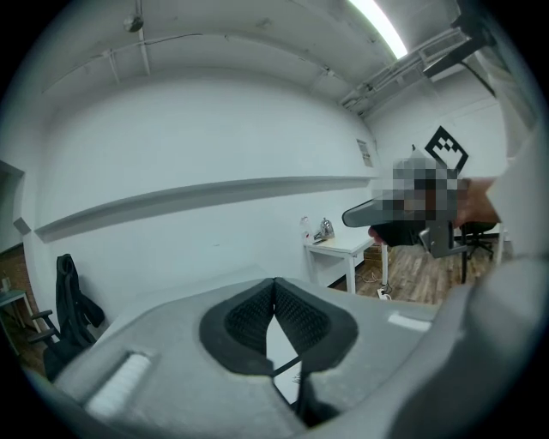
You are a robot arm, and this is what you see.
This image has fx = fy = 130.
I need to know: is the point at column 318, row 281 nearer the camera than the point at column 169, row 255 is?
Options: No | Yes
No
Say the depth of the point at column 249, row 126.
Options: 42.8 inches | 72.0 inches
42.8 inches
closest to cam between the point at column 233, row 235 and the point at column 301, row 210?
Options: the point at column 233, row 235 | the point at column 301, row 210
the point at column 233, row 235
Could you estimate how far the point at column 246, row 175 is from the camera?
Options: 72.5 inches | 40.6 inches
40.6 inches
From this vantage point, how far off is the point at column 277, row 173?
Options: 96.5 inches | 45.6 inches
45.6 inches
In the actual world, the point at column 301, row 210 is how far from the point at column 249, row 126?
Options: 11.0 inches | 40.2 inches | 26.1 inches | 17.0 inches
40.2 inches
